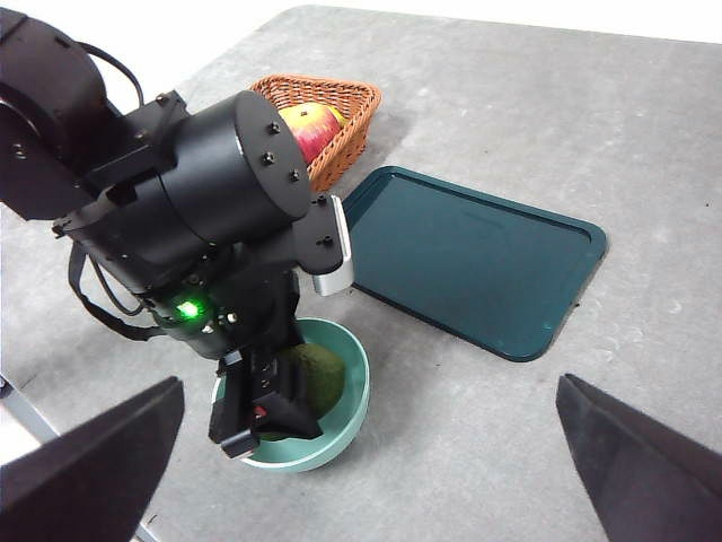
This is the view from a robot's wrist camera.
### How far away along the pointing direction is the dark tray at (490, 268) from the gripper fingertips (centimeters)? Roughly is fine.
34 cm

### Project the fingertip-to-teal bowl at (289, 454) vector onto the approach axis: how long is it (centimeters)? Roughly is fine.
19 cm

### Gripper needs to face the teal bowl. What's the shift across and up/down (centimeters)? Roughly is fine.
left: 6 cm, down: 18 cm

### how much do we shift the wrist sideways to center the fingers on the dark tray
Use centimeters. Roughly is fine.
right: 11 cm

